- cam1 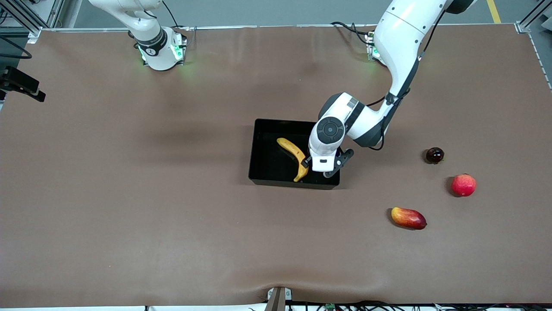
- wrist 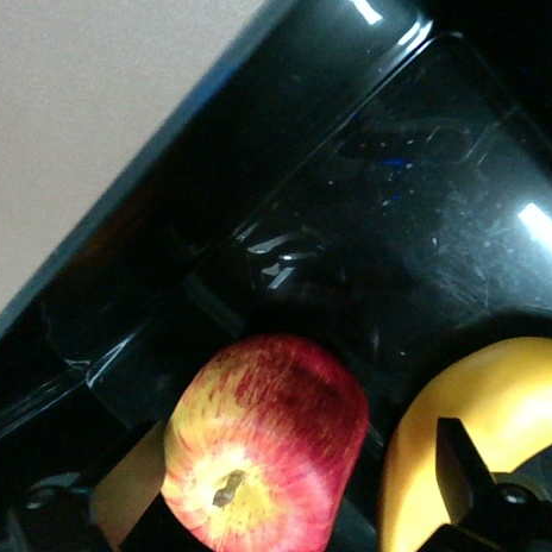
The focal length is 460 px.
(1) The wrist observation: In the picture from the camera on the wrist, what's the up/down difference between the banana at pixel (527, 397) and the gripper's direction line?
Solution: Up 0.9 inches.
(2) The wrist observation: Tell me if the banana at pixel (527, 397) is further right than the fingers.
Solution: Yep.
